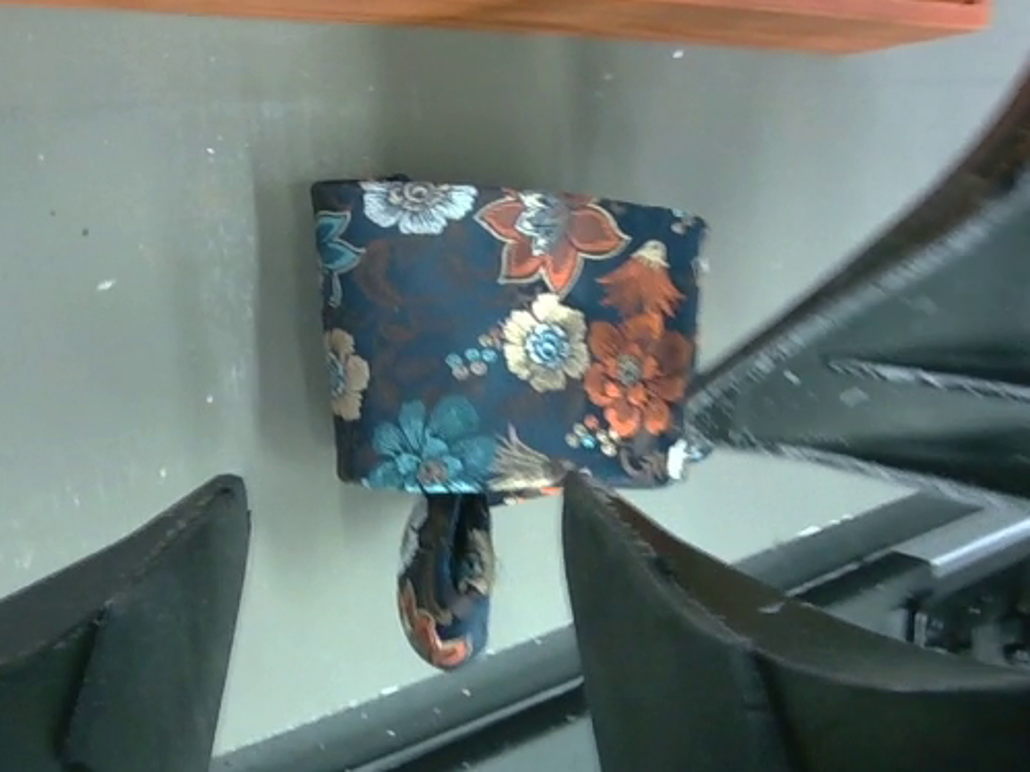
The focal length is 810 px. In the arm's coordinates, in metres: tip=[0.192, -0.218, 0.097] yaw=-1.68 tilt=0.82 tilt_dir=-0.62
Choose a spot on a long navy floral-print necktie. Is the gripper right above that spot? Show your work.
Long navy floral-print necktie: pixel (512, 331)
Spot straight below the gripper: (262, 410)
Error right in the picture ≈ 0.044 m
Error up in the picture ≈ 0.025 m
Picture right, in the arm's axes = (cos(yaw), sin(yaw)) = (cos(-1.68), sin(-1.68)) = (-0.109, -0.994)
Picture up, in the arm's axes = (-sin(yaw), cos(yaw)) = (0.994, -0.109)
Move = error right × picture right + error up × picture up = 0.044 × (-0.109, -0.994) + 0.025 × (0.994, -0.109) = (0.020, -0.046) m
Goal = tip + move = (0.192, -0.218) + (0.020, -0.046) = (0.212, -0.264) m
Distance to move = √(0.020² + (-0.046)²) = 0.050 m
Lined up (within 0.02 m)? 0.050 ≥ 0.02, so no
